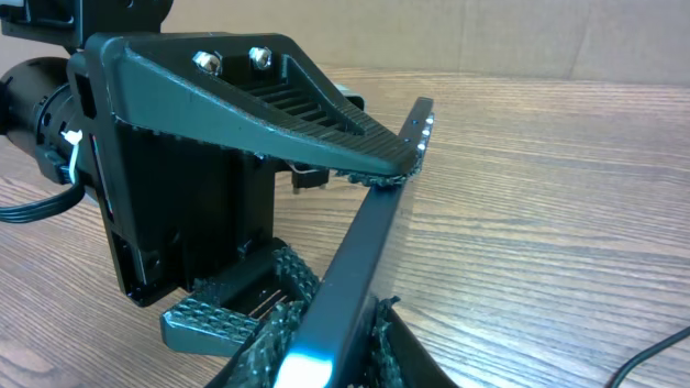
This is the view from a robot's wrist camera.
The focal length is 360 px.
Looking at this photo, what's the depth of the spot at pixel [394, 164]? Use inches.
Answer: 3.5 inches
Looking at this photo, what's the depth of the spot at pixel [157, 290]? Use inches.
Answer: 5.7 inches
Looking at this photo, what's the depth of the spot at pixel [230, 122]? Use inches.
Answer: 3.4 inches
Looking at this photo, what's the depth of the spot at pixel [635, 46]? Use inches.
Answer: 17.0 inches
